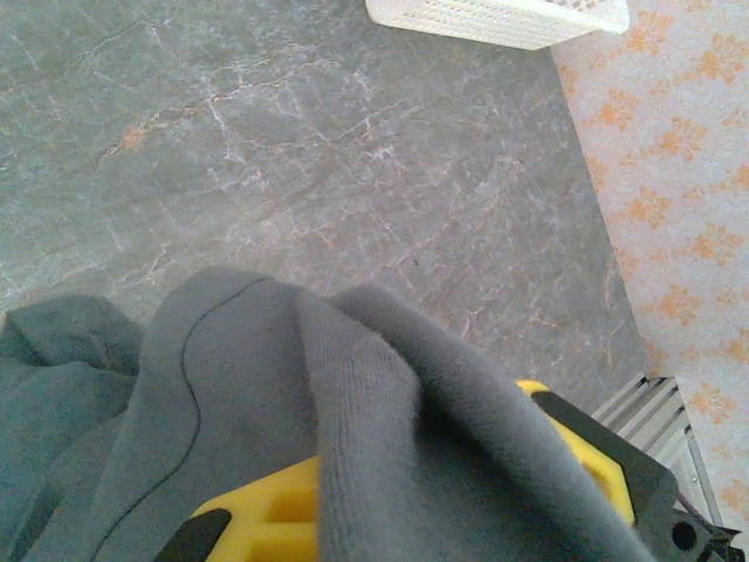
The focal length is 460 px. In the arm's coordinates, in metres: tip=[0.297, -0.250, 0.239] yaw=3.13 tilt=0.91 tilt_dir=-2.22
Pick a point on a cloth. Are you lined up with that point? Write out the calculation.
Cloth: at (406, 444)
Spot straight below the gripper: (374, 452)
Error right in the picture ≈ -0.008 m (measured parallel to the ground, though from here the point appears right of the landing spot)
Error up in the picture ≈ 0.004 m
Picture right, in the arm's axes = (cos(yaw), sin(yaw)) = (cos(3.13), sin(3.13)) = (-1.000, 0.012)
Picture up, in the arm's axes = (-sin(yaw), cos(yaw)) = (-0.012, -1.000)
Move = error right × picture right + error up × picture up = -0.008 × (-1.000, 0.012) + 0.004 × (-0.012, -1.000) = (0.008, -0.004) m
Target = tip + move = (0.297, -0.250) + (0.008, -0.004) = (0.305, -0.254) m
Length of the move = √(0.008² + (-0.004)²) = 0.009 m
Lined up (within 0.02 m)? 0.009 < 0.02, so yes
